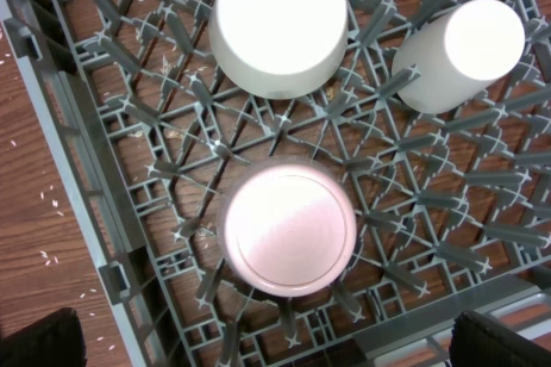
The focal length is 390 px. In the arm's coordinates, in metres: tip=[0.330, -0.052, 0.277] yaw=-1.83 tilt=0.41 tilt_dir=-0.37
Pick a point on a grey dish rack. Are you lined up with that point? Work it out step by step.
Grey dish rack: pixel (116, 250)
Where the gripper would land: (254, 231)
Offset right in the image ≈ -0.107 m
Offset up in the image ≈ -0.018 m
Image right, in the arm's axes = (cos(yaw), sin(yaw)) = (cos(-1.83), sin(-1.83)) = (-0.256, -0.967)
Image up, in the arm's axes = (-sin(yaw), cos(yaw)) = (0.967, -0.256)
Move = offset right × image right + offset up × image up = -0.107 × (-0.256, -0.967) + (-0.018) × (0.967, -0.256) = (0.010, 0.108) m
Target = tip + move = (0.330, -0.052) + (0.010, 0.108) = (0.340, 0.056) m
Length of the move = √(0.010² + 0.108²) = 0.108 m
Lined up (within 0.02 m)? 0.108 ≥ 0.02, so no
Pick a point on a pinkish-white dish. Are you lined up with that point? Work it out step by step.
Pinkish-white dish: pixel (292, 229)
Where the gripper would land: (254, 231)
Offset right in the image ≈ 0.028 m
Offset up in the image ≈ 0.001 m
Image right, in the arm's axes = (cos(yaw), sin(yaw)) = (cos(-1.83), sin(-1.83)) = (-0.256, -0.967)
Image up, in the arm's axes = (-sin(yaw), cos(yaw)) = (0.967, -0.256)
Move = offset right × image right + offset up × image up = 0.028 × (-0.256, -0.967) + 0.001 × (0.967, -0.256) = (-0.006, -0.027) m
Target = tip + move = (0.330, -0.052) + (-0.006, -0.027) = (0.324, -0.079) m
Length of the move = √((-0.006)² + (-0.027)²) = 0.028 m
Lined up (within 0.02 m)? 0.028 ≥ 0.02, so no
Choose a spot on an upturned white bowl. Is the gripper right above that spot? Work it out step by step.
Upturned white bowl: pixel (281, 30)
Where the gripper would land: (254, 231)
Offset right in the image ≈ 0.019 m
Offset up in the image ≈ 0.147 m
Image right, in the arm's axes = (cos(yaw), sin(yaw)) = (cos(-1.83), sin(-1.83)) = (-0.256, -0.967)
Image up, in the arm's axes = (-sin(yaw), cos(yaw)) = (0.967, -0.256)
Move = offset right × image right + offset up × image up = 0.019 × (-0.256, -0.967) + 0.147 × (0.967, -0.256) = (0.137, -0.056) m
Target = tip + move = (0.330, -0.052) + (0.137, -0.056) = (0.467, -0.108) m
Length of the move = √(0.137² + (-0.056)²) = 0.148 m
Lined up (within 0.02 m)? 0.148 ≥ 0.02, so no
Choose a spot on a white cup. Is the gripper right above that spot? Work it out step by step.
White cup: pixel (459, 53)
Where the gripper would land: (254, 231)
Offset right in the image ≈ 0.140 m
Offset up in the image ≈ 0.124 m
Image right, in the arm's axes = (cos(yaw), sin(yaw)) = (cos(-1.83), sin(-1.83)) = (-0.256, -0.967)
Image up, in the arm's axes = (-sin(yaw), cos(yaw)) = (0.967, -0.256)
Move = offset right × image right + offset up × image up = 0.140 × (-0.256, -0.967) + 0.124 × (0.967, -0.256) = (0.084, -0.167) m
Target = tip + move = (0.330, -0.052) + (0.084, -0.167) = (0.414, -0.219) m
Length of the move = √(0.084² + (-0.167)²) = 0.187 m
Lined up (within 0.02 m)? 0.187 ≥ 0.02, so no
